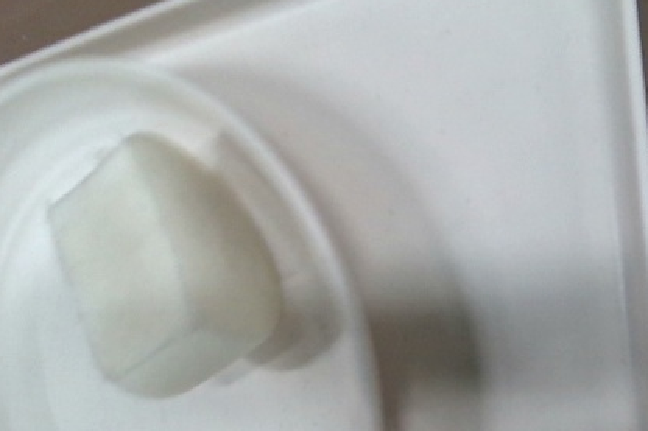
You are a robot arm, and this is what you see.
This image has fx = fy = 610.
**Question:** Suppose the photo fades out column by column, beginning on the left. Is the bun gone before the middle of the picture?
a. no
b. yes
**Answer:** b

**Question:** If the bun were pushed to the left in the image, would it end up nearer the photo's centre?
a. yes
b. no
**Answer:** b

